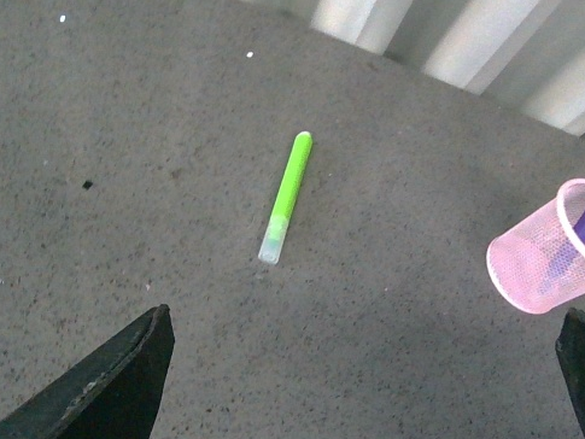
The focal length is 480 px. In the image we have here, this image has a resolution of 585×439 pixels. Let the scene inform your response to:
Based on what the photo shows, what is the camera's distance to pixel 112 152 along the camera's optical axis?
37.4cm

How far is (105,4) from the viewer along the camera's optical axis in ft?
1.503

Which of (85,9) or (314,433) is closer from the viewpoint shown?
(314,433)

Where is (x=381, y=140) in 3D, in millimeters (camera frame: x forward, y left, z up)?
(483, -90, 80)

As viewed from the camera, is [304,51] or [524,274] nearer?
[524,274]

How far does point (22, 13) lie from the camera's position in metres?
0.419

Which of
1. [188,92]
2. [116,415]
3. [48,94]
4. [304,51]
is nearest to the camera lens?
[116,415]

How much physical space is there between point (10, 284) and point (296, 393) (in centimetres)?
19.1

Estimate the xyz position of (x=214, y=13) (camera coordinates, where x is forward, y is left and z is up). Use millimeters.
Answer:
(502, 80, 212)

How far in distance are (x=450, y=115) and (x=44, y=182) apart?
41.9cm

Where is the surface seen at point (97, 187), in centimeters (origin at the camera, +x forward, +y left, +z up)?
(35.4, 14.1, 2.3)

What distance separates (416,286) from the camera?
398mm

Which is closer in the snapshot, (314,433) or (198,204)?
(314,433)

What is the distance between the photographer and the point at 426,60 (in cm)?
57.9

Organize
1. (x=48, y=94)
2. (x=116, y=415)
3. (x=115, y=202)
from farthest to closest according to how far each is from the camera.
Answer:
(x=48, y=94), (x=115, y=202), (x=116, y=415)

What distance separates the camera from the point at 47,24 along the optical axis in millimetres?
422

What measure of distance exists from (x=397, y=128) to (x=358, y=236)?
15.4 centimetres

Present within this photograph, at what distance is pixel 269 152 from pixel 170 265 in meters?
0.141

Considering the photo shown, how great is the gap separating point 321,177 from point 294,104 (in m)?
0.088

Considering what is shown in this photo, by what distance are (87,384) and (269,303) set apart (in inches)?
10.87

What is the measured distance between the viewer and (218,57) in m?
0.470

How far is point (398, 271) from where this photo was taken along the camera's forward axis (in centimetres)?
40.0

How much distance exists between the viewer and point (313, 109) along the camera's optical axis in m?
0.474
